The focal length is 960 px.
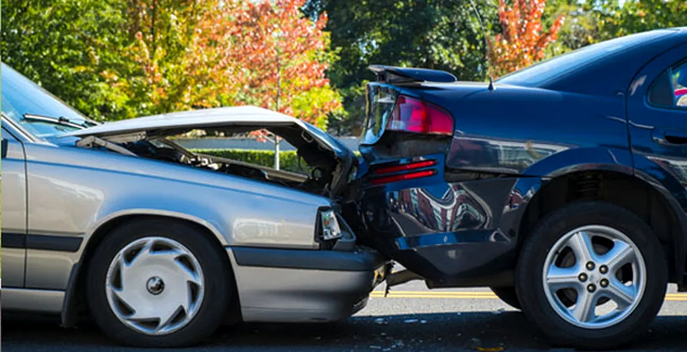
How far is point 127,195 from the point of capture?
14.7ft

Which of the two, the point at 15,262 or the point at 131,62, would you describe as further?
the point at 131,62

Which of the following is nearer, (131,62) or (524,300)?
(524,300)

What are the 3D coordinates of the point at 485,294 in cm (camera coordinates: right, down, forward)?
(100, 83, 671)

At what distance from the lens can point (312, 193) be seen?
4699 millimetres

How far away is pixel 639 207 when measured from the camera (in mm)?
4852

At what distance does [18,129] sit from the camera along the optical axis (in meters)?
4.69

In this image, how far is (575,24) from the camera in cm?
4853

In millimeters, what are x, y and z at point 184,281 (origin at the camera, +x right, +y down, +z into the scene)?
(-748, 498, 4488)

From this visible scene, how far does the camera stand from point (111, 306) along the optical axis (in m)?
4.52

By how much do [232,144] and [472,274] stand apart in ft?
91.0

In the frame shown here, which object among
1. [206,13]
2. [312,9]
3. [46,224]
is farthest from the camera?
[312,9]

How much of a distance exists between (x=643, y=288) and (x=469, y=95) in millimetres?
1251

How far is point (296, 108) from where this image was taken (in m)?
29.5

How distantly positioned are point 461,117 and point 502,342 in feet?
3.97

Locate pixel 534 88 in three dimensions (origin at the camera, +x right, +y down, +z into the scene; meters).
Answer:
(0.96, -0.44, 4.80)

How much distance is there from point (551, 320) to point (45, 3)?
20.9m

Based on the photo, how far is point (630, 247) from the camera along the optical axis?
4582 millimetres

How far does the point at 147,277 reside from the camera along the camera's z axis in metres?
4.50

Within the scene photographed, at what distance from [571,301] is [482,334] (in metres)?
0.60

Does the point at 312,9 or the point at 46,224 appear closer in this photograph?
the point at 46,224

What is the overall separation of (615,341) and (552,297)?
369 millimetres

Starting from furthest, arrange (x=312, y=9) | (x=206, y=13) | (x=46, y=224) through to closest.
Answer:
1. (x=312, y=9)
2. (x=206, y=13)
3. (x=46, y=224)
